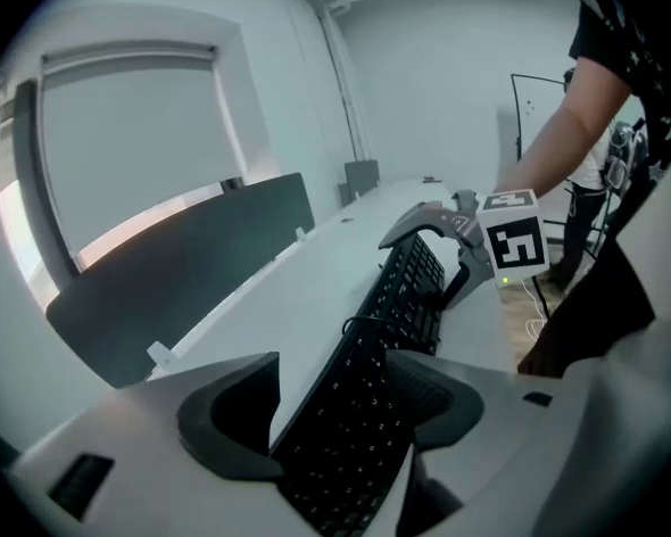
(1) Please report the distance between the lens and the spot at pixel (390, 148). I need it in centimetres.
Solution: 143.9 cm
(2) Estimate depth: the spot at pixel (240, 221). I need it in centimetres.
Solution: 41.1 cm
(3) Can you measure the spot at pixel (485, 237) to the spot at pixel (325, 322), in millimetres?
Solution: 251 mm
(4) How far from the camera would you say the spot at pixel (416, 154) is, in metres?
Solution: 1.389 m
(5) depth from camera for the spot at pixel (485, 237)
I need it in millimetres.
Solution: 140 mm
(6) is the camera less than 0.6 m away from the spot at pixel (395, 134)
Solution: Nope
